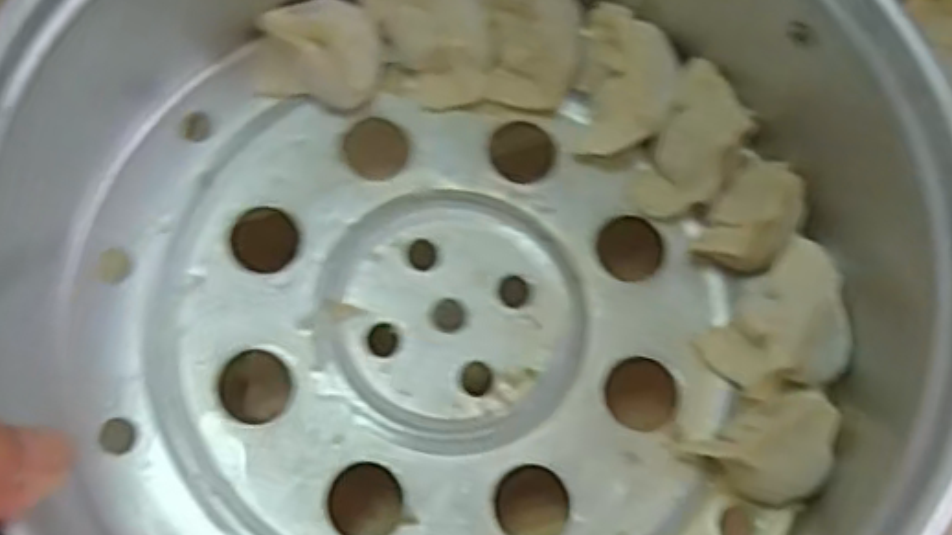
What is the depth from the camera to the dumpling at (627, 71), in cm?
35.0
